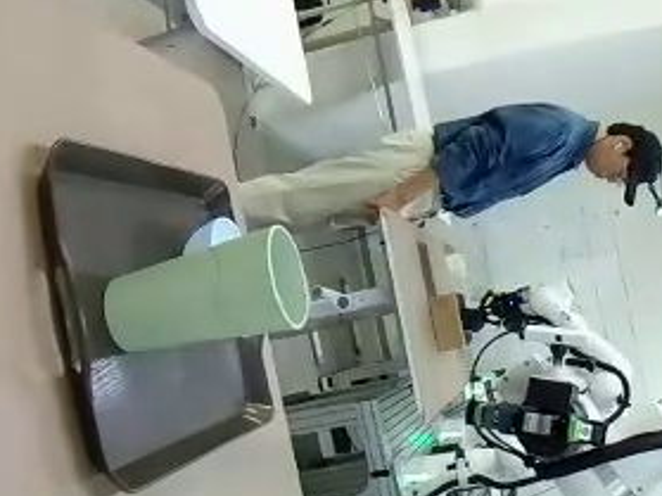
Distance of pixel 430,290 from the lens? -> 274 centimetres
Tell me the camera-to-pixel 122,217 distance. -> 80 centimetres
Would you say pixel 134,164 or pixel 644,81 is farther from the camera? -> pixel 644,81
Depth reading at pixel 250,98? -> 417 centimetres
